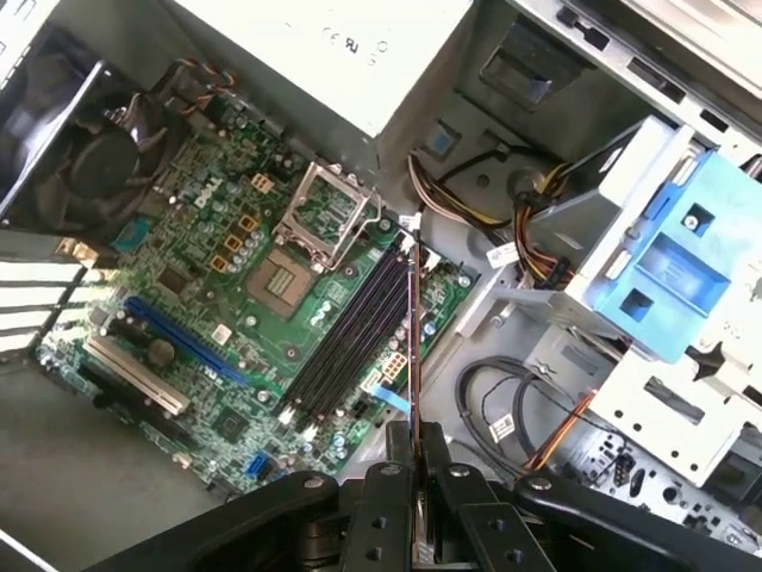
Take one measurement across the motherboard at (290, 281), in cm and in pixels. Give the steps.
Actual span ≈ 24.8 cm
Endpoints: (166, 453), (360, 185)
Span in pixels = √((360 - 166)² + (453 - 185)²) = 331 px
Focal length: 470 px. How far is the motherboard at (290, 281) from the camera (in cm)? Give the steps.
Distance = focal length × actual span / span in pixels = 470 × 24.8 / 331 = 35.2 cm
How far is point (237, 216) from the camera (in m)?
0.35
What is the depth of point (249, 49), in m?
0.21
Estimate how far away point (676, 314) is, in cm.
19.3
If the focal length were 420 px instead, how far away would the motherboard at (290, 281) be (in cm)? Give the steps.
Distance = focal length × actual span / span in pixels = 420 × 24.8 / 331 = 31.5 cm
